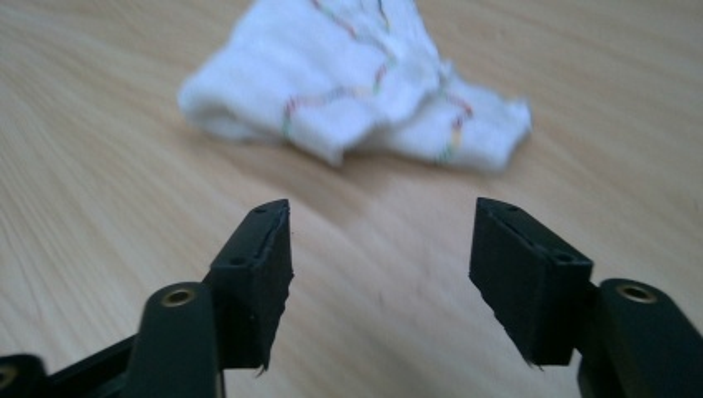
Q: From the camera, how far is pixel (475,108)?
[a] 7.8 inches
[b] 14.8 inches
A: [a]
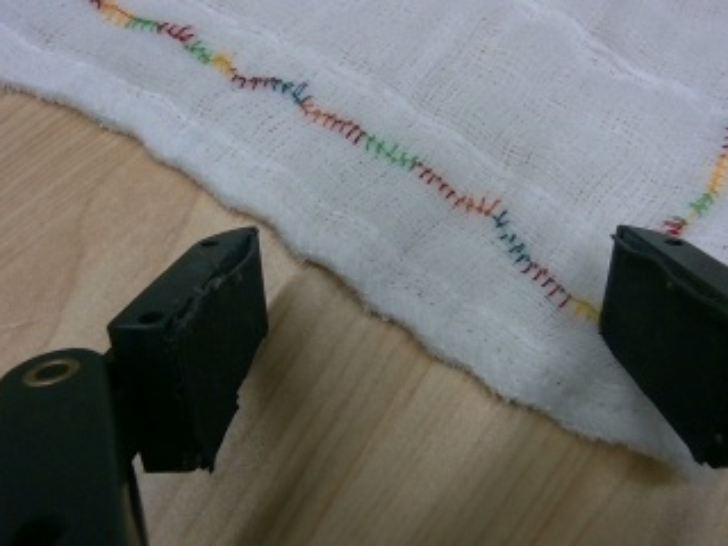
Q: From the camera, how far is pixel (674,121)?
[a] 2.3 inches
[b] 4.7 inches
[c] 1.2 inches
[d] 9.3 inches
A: [b]
